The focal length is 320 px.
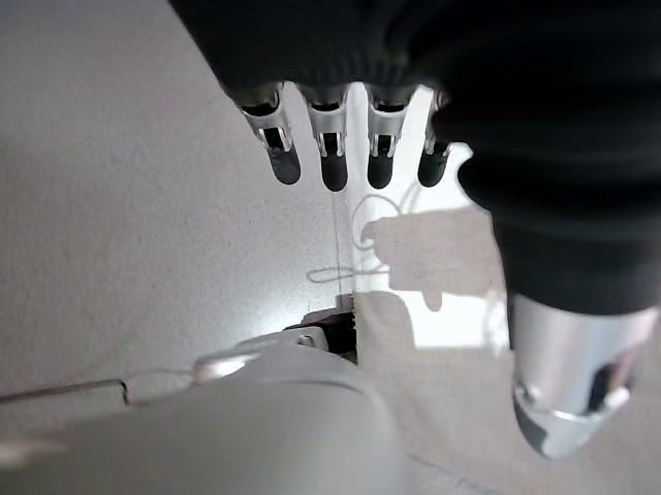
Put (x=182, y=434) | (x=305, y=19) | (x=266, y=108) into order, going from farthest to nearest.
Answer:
(x=182, y=434) → (x=266, y=108) → (x=305, y=19)

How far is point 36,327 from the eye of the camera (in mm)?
691

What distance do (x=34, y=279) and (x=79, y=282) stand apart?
0.09 metres

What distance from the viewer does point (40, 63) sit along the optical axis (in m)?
0.75

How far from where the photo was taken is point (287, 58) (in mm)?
70

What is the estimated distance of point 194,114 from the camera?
0.78m

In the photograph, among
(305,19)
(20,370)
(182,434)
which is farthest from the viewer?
(20,370)

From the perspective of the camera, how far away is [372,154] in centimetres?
18.2

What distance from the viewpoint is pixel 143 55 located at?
77.8cm

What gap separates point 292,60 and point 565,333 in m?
0.09

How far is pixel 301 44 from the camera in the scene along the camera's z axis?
0.07m

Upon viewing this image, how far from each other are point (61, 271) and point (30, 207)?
161 mm

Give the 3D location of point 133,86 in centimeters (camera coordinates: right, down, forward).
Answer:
(-48.4, -42.8, 76.9)

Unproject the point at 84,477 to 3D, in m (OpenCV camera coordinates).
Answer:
(-0.131, 0.110, 0.166)

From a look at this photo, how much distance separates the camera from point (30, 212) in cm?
71.3

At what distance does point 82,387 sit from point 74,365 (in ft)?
0.16

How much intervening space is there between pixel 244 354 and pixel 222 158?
65.1 cm

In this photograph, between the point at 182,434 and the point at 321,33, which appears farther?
the point at 182,434

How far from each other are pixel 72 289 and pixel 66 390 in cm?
21.5

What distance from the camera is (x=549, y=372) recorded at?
0.285 feet

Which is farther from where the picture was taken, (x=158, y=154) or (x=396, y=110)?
(x=158, y=154)

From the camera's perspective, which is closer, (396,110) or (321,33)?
(321,33)

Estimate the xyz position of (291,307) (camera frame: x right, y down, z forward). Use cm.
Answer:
(-11.0, 10.0, 76.9)
